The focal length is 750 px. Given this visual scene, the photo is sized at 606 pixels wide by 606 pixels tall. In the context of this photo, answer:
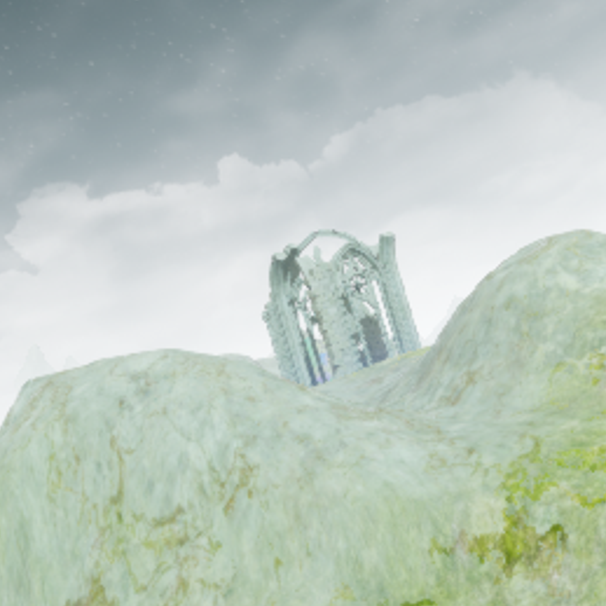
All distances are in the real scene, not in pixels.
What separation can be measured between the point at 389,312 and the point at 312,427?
31293mm

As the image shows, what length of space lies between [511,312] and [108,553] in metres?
13.6

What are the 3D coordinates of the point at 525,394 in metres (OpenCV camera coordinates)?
(5.65, 2.62, 20.93)

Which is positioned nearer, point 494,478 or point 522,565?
point 522,565

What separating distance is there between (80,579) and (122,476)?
316 cm

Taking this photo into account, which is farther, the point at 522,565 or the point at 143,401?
the point at 143,401

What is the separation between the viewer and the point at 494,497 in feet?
55.3

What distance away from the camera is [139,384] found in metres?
22.8

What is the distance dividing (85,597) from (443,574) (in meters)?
9.66

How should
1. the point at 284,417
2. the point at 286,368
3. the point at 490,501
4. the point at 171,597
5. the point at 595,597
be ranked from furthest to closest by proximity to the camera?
the point at 286,368, the point at 284,417, the point at 171,597, the point at 490,501, the point at 595,597

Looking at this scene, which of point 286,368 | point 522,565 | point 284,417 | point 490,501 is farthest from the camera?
point 286,368

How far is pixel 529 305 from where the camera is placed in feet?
76.4

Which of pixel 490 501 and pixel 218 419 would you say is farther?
pixel 218 419

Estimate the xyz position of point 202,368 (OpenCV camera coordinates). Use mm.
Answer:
(-3148, 2121, 22609)

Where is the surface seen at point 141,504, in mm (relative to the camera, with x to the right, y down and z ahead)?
(-4580, 5767, 20161)

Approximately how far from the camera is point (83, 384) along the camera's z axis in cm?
2380

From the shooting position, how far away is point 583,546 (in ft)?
50.0

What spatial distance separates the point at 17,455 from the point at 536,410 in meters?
15.0

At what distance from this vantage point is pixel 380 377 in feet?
110

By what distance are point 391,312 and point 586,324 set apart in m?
29.6

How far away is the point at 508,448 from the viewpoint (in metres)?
18.0

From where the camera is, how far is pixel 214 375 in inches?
876

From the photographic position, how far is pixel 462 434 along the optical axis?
19.5 metres
